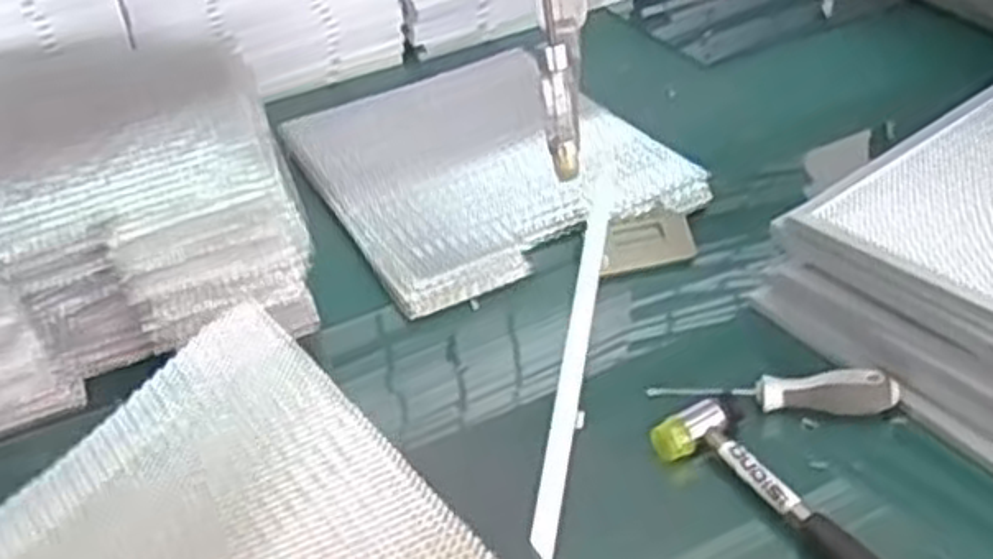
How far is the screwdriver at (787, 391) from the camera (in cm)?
70.0
